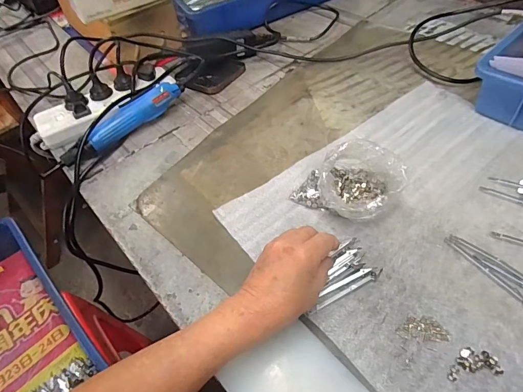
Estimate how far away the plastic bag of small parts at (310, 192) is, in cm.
47.1
